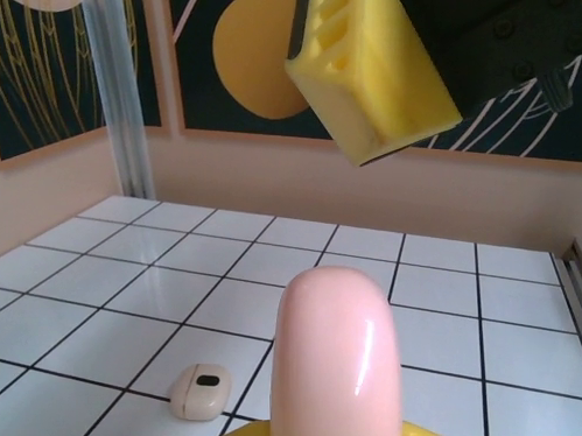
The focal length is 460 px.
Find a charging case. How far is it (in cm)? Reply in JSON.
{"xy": [330, 396], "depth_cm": 6.3}
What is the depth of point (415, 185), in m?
0.705
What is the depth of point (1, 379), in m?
0.403
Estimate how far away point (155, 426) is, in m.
0.364
